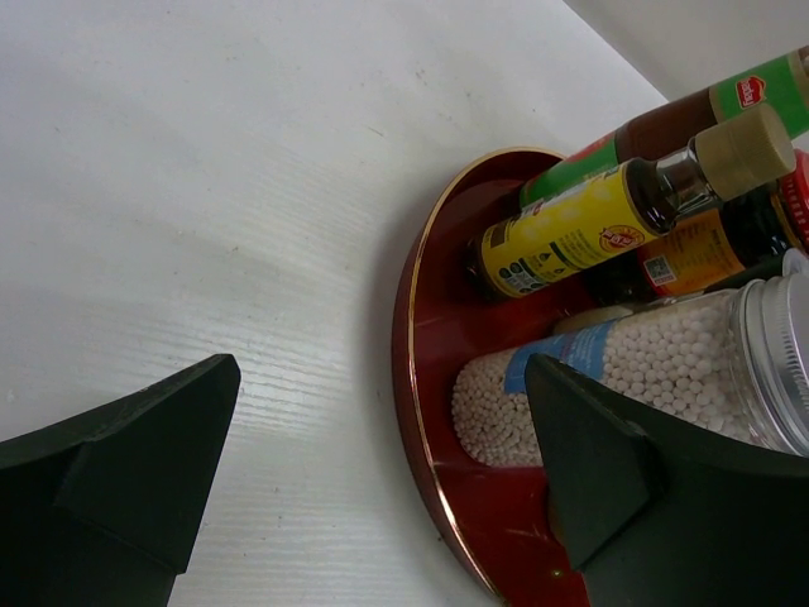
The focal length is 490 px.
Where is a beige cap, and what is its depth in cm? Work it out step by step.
Location: (746, 152)
Endpoints: (729, 118), (760, 185)
Span in pixels = sqrt((760 - 729)^2 + (185 - 118)^2) = 74 px
Physical span ≈ 2.8 cm
Distance from the camera = focal length * physical span / span in pixels = 490 * 2.8 / 74 = 18.5 cm
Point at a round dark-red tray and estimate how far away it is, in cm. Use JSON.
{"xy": [487, 511], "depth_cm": 25.1}
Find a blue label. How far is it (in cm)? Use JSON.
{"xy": [579, 348], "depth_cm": 19.7}
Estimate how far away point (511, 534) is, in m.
0.257
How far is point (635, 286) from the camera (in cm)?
33.0
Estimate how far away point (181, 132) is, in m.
0.211
